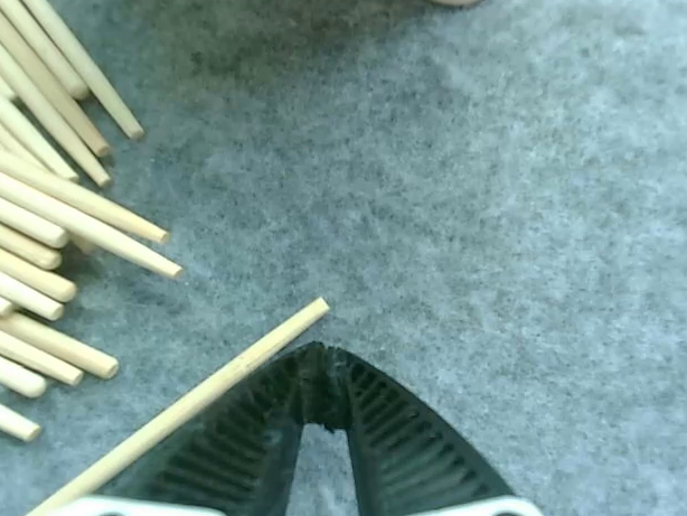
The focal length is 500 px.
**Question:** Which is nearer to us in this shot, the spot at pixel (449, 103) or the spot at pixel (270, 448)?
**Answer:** the spot at pixel (270, 448)

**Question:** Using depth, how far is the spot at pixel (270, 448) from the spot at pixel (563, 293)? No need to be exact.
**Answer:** around 10 centimetres

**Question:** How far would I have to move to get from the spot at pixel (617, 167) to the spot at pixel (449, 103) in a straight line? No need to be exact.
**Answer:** around 5 centimetres

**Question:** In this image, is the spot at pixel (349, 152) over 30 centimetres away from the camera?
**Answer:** no

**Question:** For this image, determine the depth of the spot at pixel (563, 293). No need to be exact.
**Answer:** around 14 centimetres

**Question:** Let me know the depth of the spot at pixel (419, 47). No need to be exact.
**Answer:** around 16 centimetres

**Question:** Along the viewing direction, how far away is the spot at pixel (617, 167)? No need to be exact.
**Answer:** around 15 centimetres

